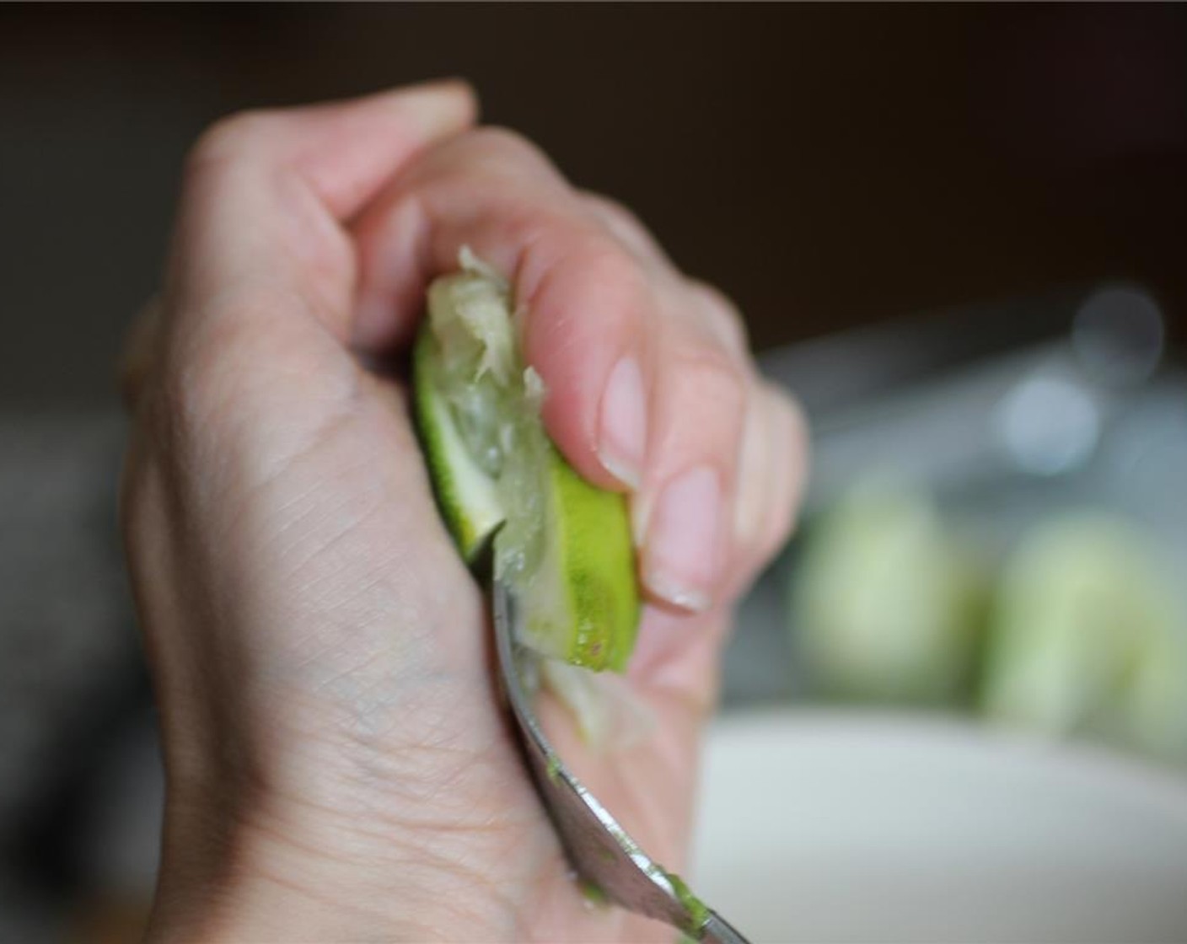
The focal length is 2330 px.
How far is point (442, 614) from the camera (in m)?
0.28
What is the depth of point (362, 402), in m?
0.28
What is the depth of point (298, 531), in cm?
27.2
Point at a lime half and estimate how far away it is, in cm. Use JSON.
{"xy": [520, 478], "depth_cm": 27.5}
